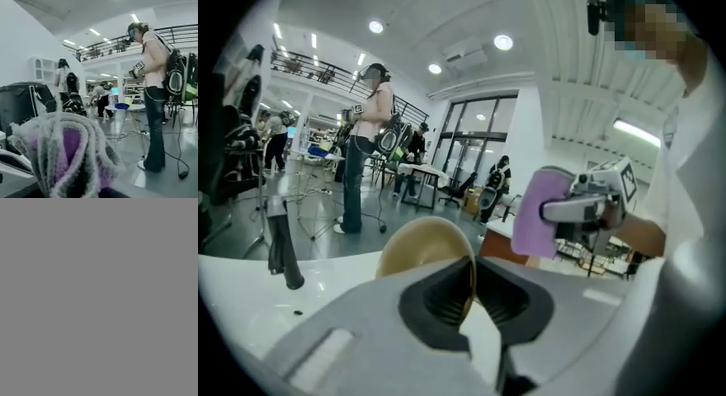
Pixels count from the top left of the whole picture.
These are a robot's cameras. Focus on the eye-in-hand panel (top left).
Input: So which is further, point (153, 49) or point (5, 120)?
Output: point (5, 120)
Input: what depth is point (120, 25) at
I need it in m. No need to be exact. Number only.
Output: 7.2
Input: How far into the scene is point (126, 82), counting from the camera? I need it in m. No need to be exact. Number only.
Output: 6.7
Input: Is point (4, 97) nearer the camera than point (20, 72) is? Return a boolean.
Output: True
